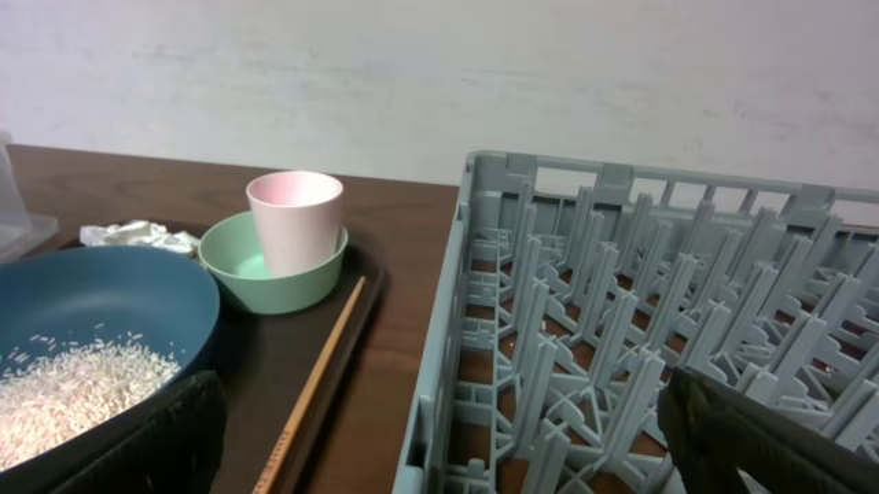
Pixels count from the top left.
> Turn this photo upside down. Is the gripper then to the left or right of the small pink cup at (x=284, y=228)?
left
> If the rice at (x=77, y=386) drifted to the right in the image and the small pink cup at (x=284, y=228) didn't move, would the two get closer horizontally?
yes
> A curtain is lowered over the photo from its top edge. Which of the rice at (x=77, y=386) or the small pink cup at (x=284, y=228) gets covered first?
the small pink cup
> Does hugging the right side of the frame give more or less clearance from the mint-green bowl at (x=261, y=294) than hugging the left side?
more
